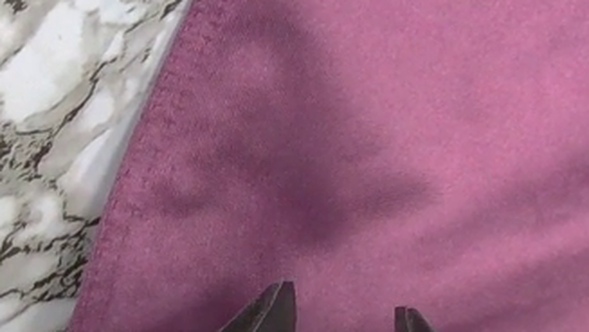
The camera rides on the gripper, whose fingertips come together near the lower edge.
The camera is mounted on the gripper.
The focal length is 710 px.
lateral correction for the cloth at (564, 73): right
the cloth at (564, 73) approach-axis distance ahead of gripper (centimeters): 7.3
